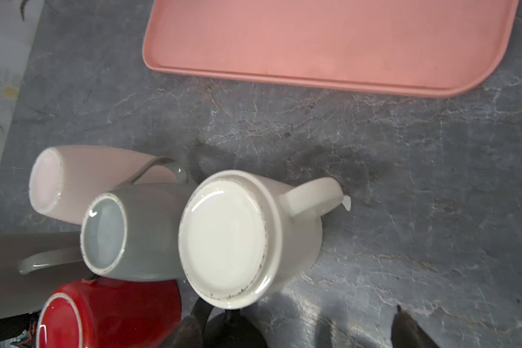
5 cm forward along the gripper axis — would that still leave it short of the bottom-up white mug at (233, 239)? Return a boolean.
True
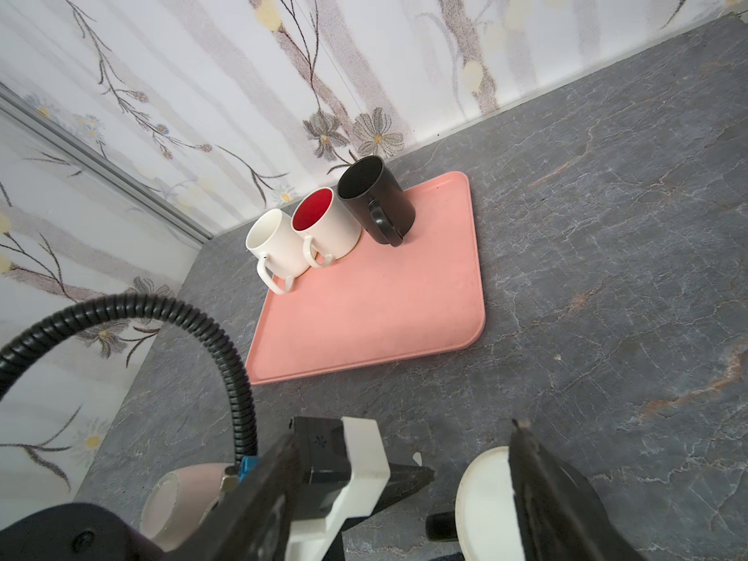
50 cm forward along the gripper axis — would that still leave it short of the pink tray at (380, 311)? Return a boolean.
False
